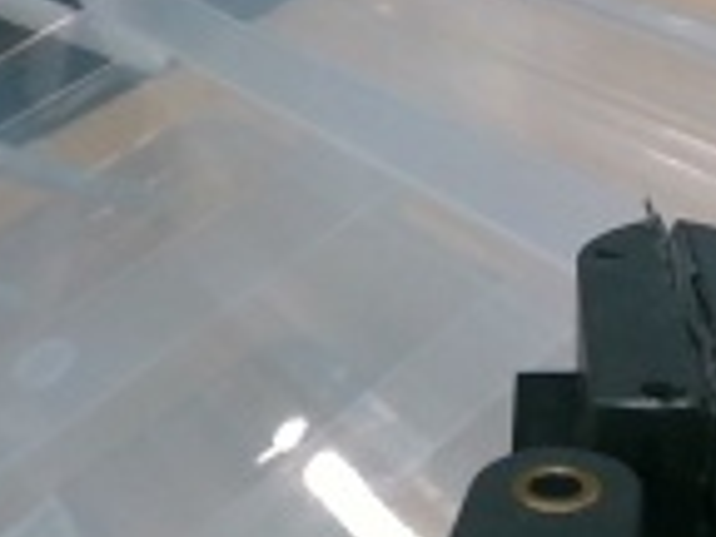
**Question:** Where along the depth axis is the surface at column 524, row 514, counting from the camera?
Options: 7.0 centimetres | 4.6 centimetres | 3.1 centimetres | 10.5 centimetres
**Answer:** 7.0 centimetres

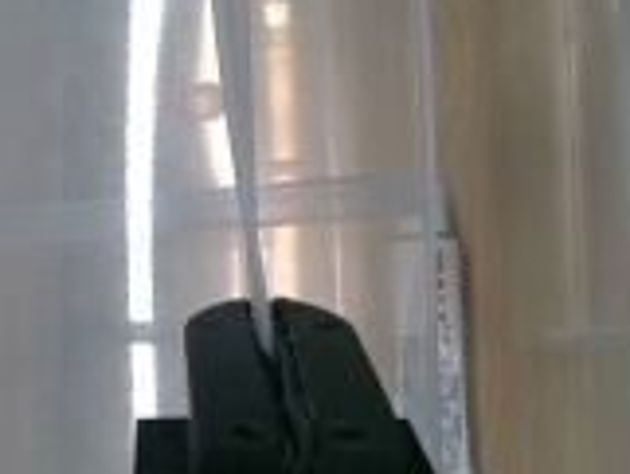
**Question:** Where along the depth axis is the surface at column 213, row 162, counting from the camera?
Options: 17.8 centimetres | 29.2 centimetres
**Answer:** 29.2 centimetres

